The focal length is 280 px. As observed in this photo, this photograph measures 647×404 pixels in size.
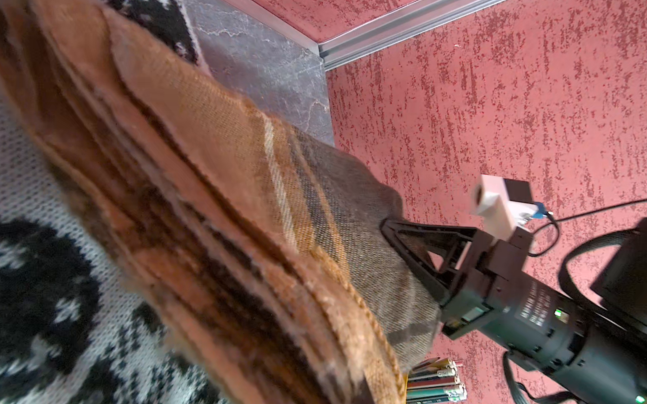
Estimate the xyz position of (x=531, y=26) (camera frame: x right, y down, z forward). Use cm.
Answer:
(28.8, -22.6, 38.9)

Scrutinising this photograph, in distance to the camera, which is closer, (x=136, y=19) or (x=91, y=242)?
(x=91, y=242)

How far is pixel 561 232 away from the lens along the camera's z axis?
1.293ft

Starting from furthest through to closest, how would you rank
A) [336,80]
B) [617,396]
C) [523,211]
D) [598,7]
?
[336,80], [598,7], [523,211], [617,396]

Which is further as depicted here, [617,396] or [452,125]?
[452,125]

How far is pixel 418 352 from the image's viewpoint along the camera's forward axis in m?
0.22

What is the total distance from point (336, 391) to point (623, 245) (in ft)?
0.79

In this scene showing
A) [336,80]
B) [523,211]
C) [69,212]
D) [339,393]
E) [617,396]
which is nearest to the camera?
[339,393]

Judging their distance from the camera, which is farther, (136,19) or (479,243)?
(479,243)

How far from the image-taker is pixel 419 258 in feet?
0.78

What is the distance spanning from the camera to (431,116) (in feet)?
1.54

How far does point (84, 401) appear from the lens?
0.12 m

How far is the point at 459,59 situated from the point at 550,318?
37.9 centimetres

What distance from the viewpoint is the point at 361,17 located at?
457 millimetres

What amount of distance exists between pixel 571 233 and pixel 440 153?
21.5 centimetres

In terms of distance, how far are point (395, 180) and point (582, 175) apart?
10.41 inches

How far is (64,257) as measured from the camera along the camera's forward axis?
0.13 m

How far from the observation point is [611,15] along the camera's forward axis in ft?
1.14

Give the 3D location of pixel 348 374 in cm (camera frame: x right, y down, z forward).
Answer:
(0.7, 4.3, 7.2)

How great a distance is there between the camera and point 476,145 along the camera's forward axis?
1.441ft

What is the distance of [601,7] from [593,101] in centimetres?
10.5

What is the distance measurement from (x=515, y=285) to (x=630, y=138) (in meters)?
0.32

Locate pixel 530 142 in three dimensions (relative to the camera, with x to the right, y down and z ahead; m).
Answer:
(0.303, -0.081, 0.403)
